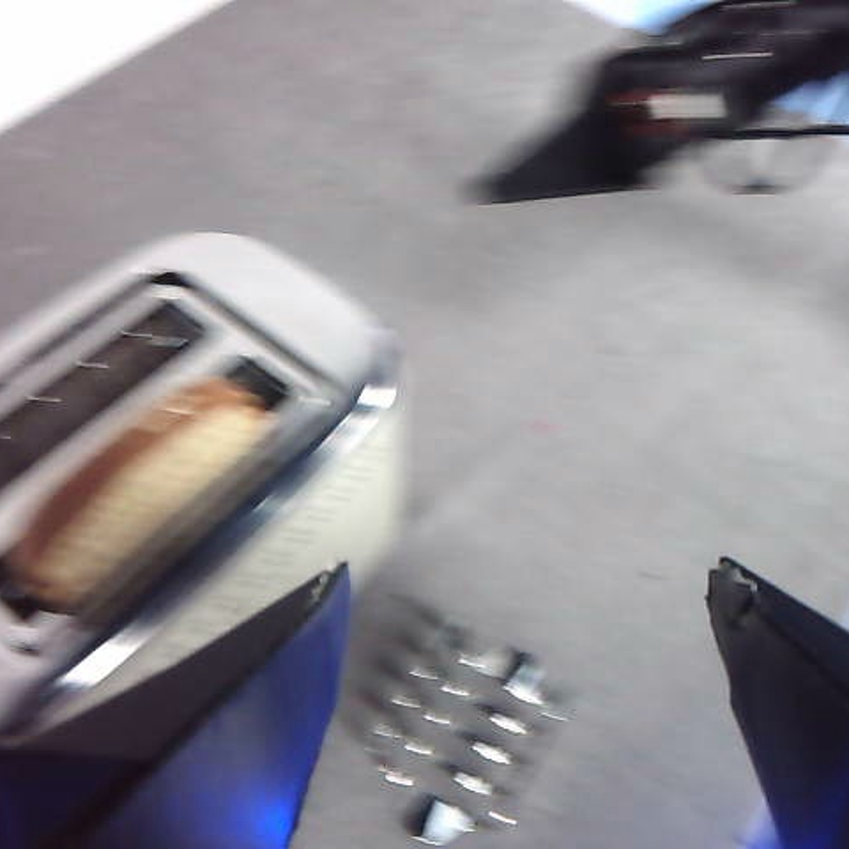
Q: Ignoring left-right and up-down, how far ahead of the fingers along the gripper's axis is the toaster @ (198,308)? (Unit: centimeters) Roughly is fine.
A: 27 centimeters
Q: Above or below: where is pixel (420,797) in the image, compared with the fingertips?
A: Below
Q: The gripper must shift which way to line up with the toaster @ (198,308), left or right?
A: Left
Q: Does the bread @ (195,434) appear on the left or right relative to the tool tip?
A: Left
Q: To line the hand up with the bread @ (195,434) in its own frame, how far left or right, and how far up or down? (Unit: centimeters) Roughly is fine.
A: 13 centimeters to the left, 4 centimeters down
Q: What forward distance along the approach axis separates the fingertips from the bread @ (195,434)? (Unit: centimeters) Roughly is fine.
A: 18 centimeters
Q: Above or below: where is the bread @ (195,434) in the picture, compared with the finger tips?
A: Above
